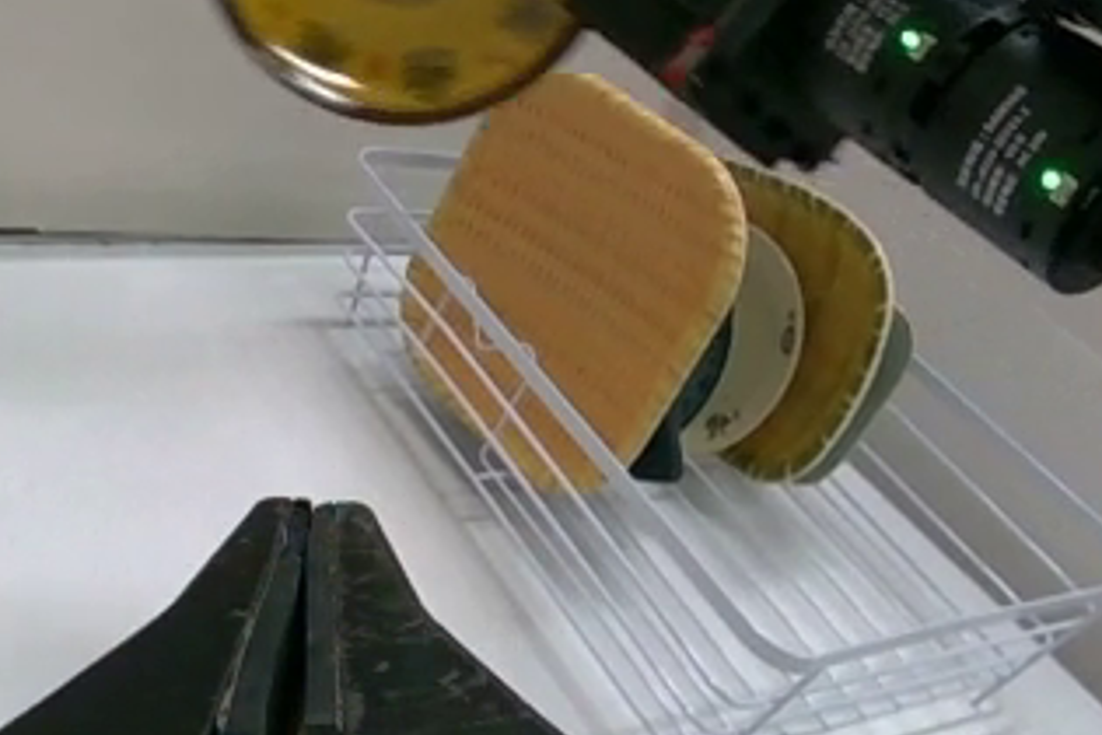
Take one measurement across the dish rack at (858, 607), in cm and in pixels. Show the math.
Physical size ≈ 42.2 cm
Edge pixels: (367, 383), (1024, 670)
Size in pixels = √((1024 − 367)² + (670 − 383)²) = 717 px
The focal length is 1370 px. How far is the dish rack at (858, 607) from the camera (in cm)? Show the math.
Depth = focal length × physical size / size in pixels = 1370 × 42.2 / 717 = 80.6 cm
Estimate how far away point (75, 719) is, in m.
0.086
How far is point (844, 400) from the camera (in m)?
0.760
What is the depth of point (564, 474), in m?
0.712
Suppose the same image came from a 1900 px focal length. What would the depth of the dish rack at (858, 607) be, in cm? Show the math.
Depth = focal length × physical size / size in pixels = 1900 × 42.2 / 717 = 111.8 cm
